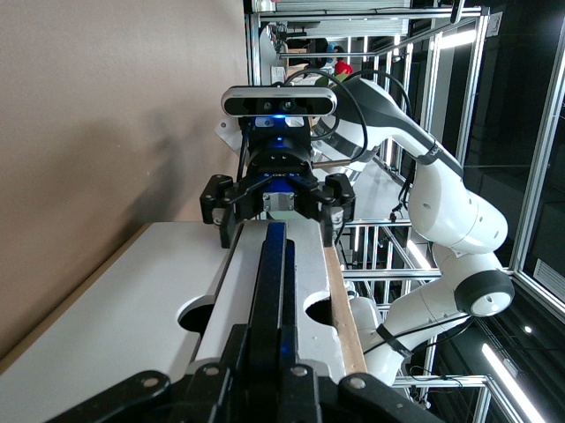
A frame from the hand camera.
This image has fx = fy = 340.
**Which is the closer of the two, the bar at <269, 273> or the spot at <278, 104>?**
The bar at <269, 273>.

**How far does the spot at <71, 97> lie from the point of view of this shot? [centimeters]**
26.6 cm.

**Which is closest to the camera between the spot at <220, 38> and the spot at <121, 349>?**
The spot at <121, 349>.

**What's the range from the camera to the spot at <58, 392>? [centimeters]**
17.4 cm.

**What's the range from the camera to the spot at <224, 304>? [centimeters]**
21.4 cm.

